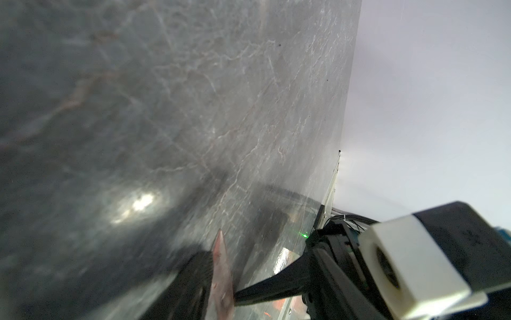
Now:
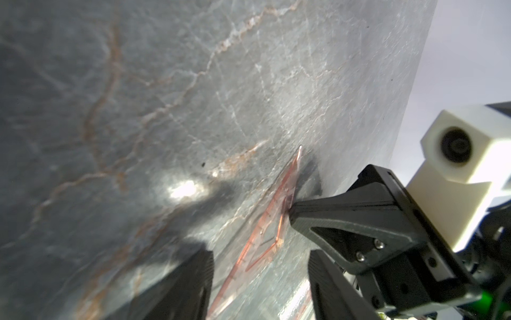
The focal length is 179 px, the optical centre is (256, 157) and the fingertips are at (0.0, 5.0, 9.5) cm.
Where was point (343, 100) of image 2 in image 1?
[264, 145]
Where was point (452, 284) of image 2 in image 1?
out of view
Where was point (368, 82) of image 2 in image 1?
[296, 103]
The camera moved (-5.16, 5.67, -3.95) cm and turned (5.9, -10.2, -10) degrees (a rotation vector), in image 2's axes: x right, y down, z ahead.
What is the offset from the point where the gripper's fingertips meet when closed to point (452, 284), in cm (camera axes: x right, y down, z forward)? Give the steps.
Match in image 1: out of view, so can't triangulate
Depth by eye ≈ 10.0 cm
Right of the camera ≈ 10.9 cm
Down from the camera ≈ 6.6 cm
Offset = (right, down, depth) - fingertips = (10.9, 6.6, 10.0) - (0.0, 5.0, 9.5) = (10.9, 1.6, 0.5) cm
Between the fingers? no
